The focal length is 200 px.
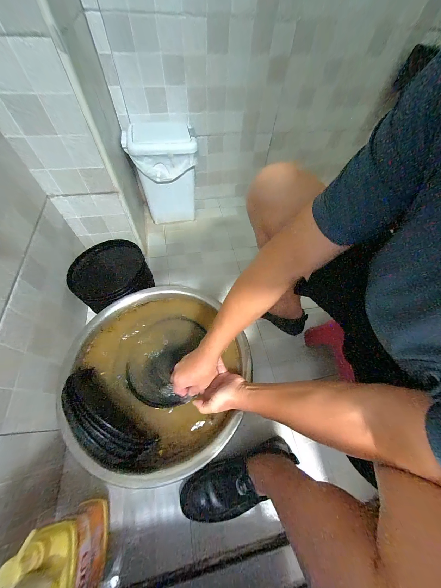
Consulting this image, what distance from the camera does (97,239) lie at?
2.508 feet

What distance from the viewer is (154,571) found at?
417 mm

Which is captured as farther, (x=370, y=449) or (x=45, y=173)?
(x=45, y=173)

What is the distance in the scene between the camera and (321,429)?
0.992 ft

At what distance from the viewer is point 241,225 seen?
1.048m

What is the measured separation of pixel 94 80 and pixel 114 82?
6.4 cm

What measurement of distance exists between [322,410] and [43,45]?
2.705ft

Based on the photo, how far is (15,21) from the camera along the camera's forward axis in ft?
1.165

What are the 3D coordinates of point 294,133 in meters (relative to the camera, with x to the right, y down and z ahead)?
(0.364, -0.787, 0.982)

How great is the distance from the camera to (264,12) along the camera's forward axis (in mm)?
621

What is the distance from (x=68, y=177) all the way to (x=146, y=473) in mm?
774

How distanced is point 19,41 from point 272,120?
0.838 m

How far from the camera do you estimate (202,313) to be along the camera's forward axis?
0.611 metres

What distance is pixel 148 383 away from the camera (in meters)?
0.507

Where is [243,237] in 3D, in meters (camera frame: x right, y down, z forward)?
(0.117, -0.288, 1.031)

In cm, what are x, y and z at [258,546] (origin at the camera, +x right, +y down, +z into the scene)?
(8.5, 56.0, 44.5)

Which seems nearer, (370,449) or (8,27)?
(370,449)

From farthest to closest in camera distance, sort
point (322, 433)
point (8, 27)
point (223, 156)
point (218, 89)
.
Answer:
point (223, 156)
point (218, 89)
point (8, 27)
point (322, 433)

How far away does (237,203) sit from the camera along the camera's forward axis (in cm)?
118.6

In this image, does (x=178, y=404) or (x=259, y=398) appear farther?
(x=178, y=404)

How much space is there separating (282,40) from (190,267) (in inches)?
33.56

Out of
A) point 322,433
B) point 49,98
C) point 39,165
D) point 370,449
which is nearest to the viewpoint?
point 370,449

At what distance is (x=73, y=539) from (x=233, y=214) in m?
1.139
